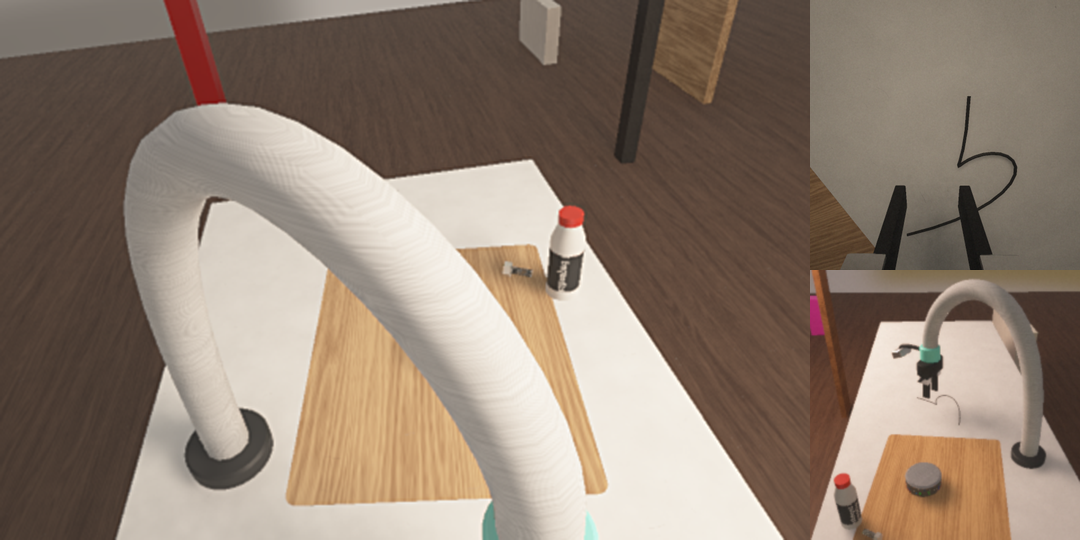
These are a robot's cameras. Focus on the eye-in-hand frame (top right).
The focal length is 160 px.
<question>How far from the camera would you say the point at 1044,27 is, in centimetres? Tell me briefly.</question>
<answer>Along the camera's viewing axis, the point at 1044,27 is 14.6cm out.</answer>
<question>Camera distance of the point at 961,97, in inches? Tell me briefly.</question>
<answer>The point at 961,97 is at a depth of 6.4in.</answer>
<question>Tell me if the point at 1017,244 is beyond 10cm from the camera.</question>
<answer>Yes</answer>
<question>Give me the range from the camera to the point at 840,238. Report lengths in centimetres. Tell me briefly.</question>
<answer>The range from the camera to the point at 840,238 is 22.4cm.</answer>
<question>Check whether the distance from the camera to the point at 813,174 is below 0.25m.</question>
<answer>Yes</answer>
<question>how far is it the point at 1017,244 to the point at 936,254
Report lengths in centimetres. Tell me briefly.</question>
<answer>distance from the point at 1017,244 to the point at 936,254 is roughly 11.8cm</answer>
